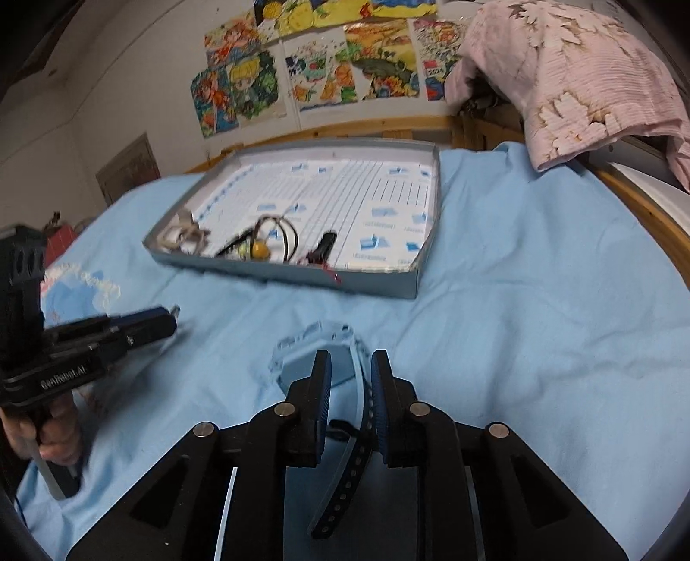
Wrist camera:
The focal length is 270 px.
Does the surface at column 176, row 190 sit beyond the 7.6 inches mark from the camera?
Yes.
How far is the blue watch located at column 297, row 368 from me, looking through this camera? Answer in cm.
I'd estimate 13.6 centimeters.
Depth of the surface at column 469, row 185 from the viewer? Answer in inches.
Approximately 9.9 inches.
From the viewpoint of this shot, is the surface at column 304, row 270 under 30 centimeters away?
Yes.
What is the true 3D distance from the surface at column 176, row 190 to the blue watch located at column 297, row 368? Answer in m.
approx 0.439 meters
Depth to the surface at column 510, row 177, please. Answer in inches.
Estimated at 9.3 inches.
